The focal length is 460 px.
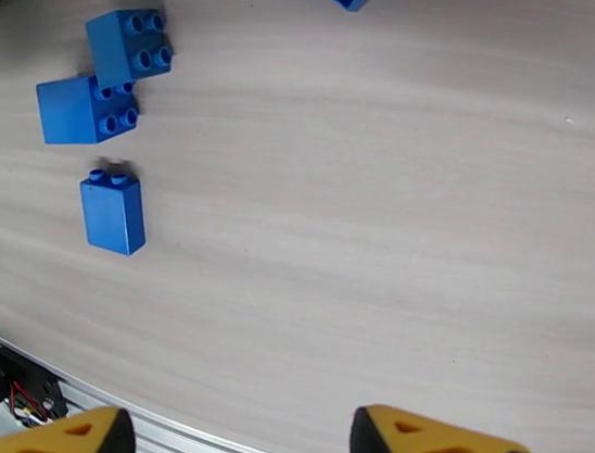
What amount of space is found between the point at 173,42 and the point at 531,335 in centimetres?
21.7

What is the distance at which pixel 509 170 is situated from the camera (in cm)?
16.9

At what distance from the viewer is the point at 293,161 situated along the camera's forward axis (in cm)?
19.8

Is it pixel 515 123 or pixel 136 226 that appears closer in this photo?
pixel 515 123

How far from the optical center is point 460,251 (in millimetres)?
190

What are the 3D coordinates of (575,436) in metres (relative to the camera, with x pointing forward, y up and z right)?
(0.206, -0.125, 0.169)

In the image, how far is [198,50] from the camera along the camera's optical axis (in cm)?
19.0

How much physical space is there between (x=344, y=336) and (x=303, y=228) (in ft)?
0.20

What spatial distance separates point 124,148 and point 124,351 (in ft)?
0.49

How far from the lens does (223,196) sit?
0.22 metres

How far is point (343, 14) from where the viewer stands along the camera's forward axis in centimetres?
16.5

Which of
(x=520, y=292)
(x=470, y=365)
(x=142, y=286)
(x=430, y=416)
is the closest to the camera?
(x=520, y=292)

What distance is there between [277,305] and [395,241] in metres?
0.07

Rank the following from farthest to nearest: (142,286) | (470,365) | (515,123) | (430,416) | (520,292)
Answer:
(142,286) → (430,416) → (470,365) → (520,292) → (515,123)

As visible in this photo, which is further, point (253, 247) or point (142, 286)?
point (142, 286)

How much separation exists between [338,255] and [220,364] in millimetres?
109

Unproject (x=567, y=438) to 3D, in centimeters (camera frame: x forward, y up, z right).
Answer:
(20.8, -12.6, 16.4)

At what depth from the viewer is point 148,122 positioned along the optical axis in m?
0.21

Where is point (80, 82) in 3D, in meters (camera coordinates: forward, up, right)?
(0.180, 0.064, -0.095)

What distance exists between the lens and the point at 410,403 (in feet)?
0.76

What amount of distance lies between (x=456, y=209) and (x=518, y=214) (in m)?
0.03

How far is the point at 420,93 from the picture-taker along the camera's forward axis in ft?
0.56

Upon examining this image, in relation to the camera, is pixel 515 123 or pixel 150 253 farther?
pixel 150 253
